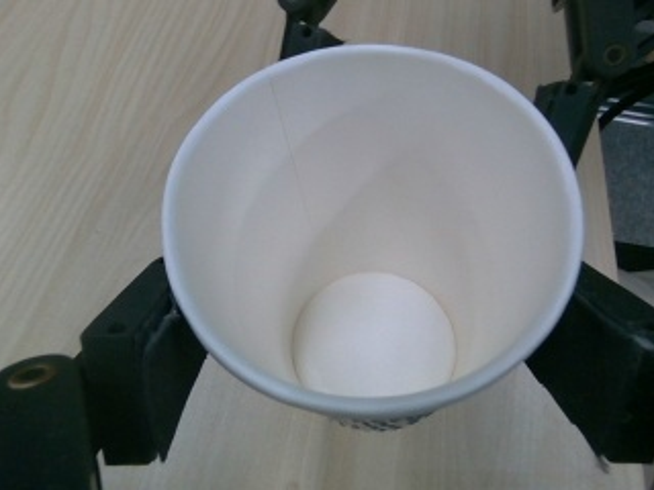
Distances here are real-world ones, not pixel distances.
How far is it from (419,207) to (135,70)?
0.25 metres

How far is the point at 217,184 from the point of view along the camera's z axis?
87 mm

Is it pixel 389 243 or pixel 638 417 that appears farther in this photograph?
pixel 389 243

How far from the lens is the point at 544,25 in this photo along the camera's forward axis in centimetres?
33.8

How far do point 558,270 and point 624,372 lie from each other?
0.71 inches

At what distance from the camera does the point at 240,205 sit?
0.10m

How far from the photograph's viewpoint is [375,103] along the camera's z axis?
93mm

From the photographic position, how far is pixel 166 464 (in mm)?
186

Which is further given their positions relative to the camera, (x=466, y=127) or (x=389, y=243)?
(x=389, y=243)

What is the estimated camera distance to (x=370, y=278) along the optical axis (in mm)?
152

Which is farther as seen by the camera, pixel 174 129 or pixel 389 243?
pixel 174 129

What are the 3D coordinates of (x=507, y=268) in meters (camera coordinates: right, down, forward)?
(0.036, 0.005, 0.089)

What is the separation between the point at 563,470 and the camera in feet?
0.64

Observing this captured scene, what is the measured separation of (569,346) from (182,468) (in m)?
0.17

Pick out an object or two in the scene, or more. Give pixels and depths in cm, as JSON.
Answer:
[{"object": "cup", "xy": [366, 235], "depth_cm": 13.6}]

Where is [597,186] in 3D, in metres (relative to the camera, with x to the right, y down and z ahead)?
(0.164, -0.035, 0.270)

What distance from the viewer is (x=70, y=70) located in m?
0.29

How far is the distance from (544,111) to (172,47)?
10.39 inches
